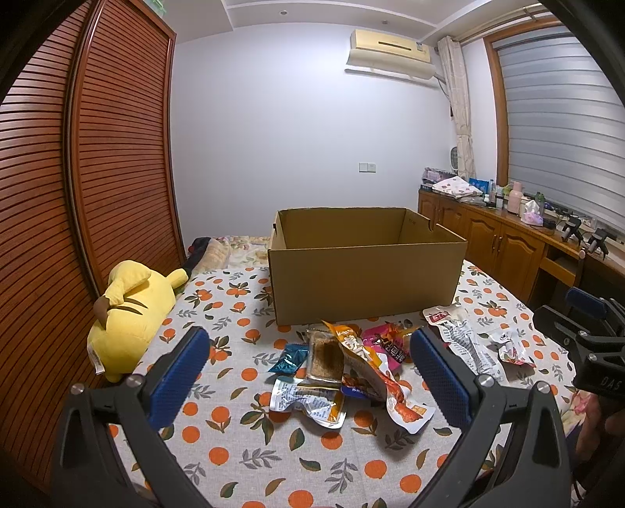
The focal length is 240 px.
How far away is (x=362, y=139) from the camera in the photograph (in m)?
1.998

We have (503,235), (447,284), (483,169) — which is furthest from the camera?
(483,169)

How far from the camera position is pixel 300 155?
2.012 metres

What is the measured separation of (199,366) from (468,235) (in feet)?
6.393

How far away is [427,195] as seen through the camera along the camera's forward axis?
6.814 feet

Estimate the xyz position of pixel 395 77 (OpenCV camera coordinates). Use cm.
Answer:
(84.0, -179.2, 175.0)

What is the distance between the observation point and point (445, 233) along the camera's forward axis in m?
0.376

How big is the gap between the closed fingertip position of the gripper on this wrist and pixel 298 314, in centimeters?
21.5

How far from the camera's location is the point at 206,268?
0.946 meters

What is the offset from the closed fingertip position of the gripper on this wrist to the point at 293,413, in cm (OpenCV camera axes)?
(-1.7, 12.4, 8.1)

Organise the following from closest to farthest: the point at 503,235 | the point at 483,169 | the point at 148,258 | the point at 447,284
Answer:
the point at 447,284 < the point at 148,258 < the point at 503,235 < the point at 483,169

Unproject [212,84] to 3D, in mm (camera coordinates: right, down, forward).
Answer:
(-900, -1603, 1630)

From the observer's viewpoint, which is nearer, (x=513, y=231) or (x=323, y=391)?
(x=323, y=391)

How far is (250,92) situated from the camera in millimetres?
1716

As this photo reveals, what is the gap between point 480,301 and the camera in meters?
0.372

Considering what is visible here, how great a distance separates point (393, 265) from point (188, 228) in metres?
2.284

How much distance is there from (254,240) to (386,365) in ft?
4.299

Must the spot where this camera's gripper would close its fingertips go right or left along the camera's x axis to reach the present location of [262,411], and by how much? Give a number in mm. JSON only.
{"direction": "left", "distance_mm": 50}

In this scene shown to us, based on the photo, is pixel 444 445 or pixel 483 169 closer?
pixel 444 445

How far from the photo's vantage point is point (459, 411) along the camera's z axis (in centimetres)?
5.6

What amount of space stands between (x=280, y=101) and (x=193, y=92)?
2.792 ft

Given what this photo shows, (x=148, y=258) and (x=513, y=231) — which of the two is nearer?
(x=148, y=258)

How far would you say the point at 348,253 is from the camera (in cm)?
30.3

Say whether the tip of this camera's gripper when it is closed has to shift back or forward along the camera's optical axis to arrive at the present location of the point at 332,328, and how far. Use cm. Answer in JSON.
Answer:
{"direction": "forward", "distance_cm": 13.0}

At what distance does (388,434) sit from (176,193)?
7.932 ft

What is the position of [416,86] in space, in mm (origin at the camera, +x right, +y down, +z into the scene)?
(1075, -1751, 1792)

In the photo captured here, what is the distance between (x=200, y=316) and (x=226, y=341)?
0.280 ft
